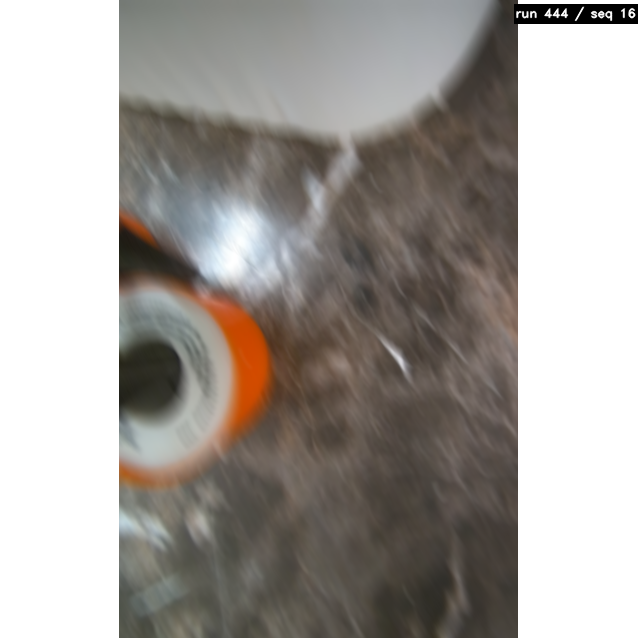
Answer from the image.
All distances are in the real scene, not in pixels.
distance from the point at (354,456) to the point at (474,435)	41 millimeters
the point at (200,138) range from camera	110 millimeters
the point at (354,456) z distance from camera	88 millimeters
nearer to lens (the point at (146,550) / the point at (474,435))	the point at (474,435)
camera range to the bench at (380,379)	87 millimeters
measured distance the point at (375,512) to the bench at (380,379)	50 millimeters
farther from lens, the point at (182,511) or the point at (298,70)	the point at (182,511)
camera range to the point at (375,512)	85 millimeters
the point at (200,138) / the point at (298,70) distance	63 millimeters
